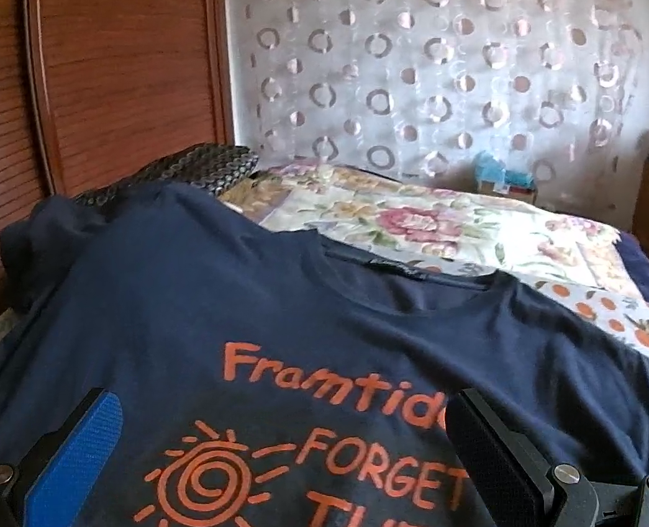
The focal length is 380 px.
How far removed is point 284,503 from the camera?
6.78 inches

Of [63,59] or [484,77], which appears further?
[484,77]

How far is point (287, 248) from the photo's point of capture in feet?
1.33

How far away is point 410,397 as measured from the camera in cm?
24.0

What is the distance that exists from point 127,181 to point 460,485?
0.50m

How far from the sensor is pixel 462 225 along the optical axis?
1106mm

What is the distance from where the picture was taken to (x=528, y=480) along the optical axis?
0.07 meters

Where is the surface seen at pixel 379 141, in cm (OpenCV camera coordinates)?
(29.4, -64.2, 195.7)

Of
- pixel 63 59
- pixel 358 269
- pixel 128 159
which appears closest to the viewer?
pixel 358 269

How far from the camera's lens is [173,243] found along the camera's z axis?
0.35 meters

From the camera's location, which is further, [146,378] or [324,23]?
[324,23]

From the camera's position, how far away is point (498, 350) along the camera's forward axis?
10.86 inches

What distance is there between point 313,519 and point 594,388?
228mm

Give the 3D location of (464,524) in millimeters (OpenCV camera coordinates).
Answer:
(76, 133, 158)

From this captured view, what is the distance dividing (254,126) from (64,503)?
227.7 centimetres

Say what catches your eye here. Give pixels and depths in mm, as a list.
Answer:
- navy T-shirt (287, 332): 298 mm

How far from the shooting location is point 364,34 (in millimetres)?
1704

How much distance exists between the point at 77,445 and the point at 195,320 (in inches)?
9.21
